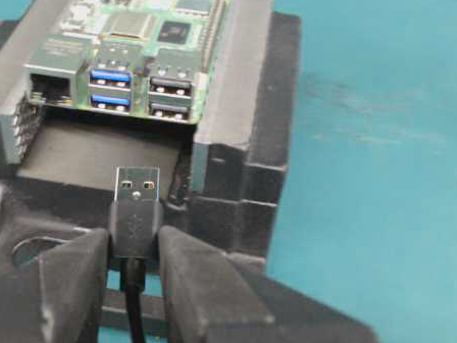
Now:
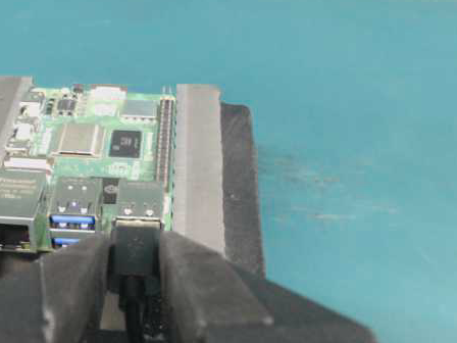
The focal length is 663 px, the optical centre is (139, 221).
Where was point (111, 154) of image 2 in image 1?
[159, 39]
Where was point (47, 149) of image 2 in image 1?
[100, 31]
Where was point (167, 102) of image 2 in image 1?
[220, 1]
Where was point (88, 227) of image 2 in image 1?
[125, 85]
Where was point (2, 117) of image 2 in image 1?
[62, 3]
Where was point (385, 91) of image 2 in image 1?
[448, 35]
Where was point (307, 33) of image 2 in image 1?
out of view
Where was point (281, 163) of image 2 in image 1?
[330, 89]
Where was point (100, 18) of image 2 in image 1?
out of view
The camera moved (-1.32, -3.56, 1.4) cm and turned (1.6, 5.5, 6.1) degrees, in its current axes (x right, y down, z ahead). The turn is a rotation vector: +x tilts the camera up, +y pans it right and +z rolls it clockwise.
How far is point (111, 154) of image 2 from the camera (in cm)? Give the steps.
In image 1: (159, 39)
Lens distortion: small
Corrected for the turn = (159, 39) rotated by (-1.6, -5.5, -6.1) degrees = (77, 61)
Shift in y = 61 - 154 = -93 px
Pixels from centre = 61 - 221 = -160 px
Depth = (focal length × move down - pixels from centre × move ahead) / shift = (663 × (-3.56) - (-160) × 1.4) / (-93) = (-2360.28 - (-224)) / (-93) = -2136.28 / (-93) = 23.0 cm
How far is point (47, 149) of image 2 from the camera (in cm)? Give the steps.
In image 1: (100, 31)
Lens distortion: small
Corrected for the turn = (100, 31) rotated by (-1.6, -5.5, -6.1) degrees = (17, 57)
Shift in y = 57 - 149 = -92 px
Pixels from centre = 57 - 221 = -164 px
Depth = (focal length × move down - pixels from centre × move ahead) / shift = (663 × (-3.56) - (-164) × 1.4) / (-92) = (-2360.28 - (-229.6)) / (-92) = -2130.68 / (-92) = 23.2 cm
